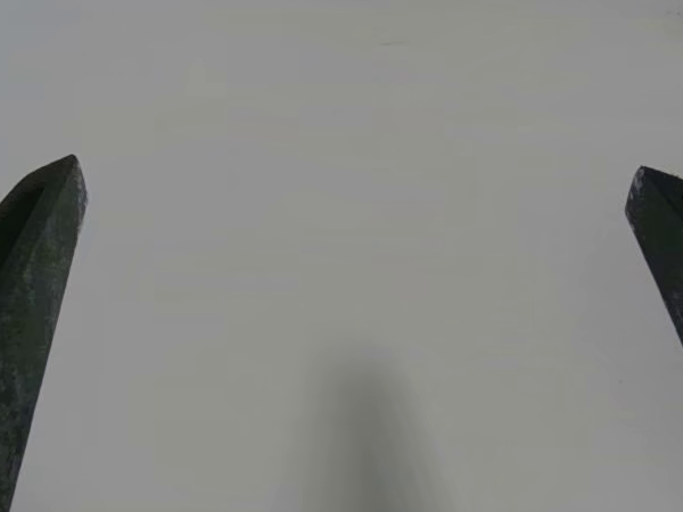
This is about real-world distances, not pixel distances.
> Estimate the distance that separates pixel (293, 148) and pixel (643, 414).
142 millimetres
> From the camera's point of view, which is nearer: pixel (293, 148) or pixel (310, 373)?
pixel (310, 373)
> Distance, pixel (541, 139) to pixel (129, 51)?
173 millimetres
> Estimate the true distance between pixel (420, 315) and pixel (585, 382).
47 millimetres
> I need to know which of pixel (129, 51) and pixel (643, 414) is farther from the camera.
pixel (129, 51)
